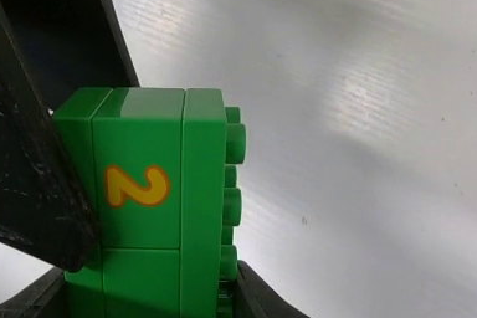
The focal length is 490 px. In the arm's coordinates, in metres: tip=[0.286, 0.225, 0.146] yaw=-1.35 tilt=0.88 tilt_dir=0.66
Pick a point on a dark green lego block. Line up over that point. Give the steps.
Dark green lego block: at (138, 246)
Going straight down, the gripper lands at: (154, 269)
Error right in the picture ≈ 0.013 m (as if seen from straight overhead; perspective puts the point's pixel left of the landing spot)
Error up in the picture ≈ 0.013 m
Picture right, in the arm's axes = (cos(yaw), sin(yaw)) = (cos(-1.35), sin(-1.35)) = (0.219, -0.976)
Picture up, in the arm's axes = (-sin(yaw), cos(yaw)) = (0.976, 0.219)
Move = error right × picture right + error up × picture up = 0.013 × (0.219, -0.976) + 0.013 × (0.976, 0.219) = (0.016, -0.010) m
New position = tip + move = (0.286, 0.225) + (0.016, -0.010) = (0.302, 0.215) m
Distance to move = √(0.016² + (-0.010)²) = 0.019 m
Lined up before moving (within 0.02 m)? 0.019 < 0.02, so yes
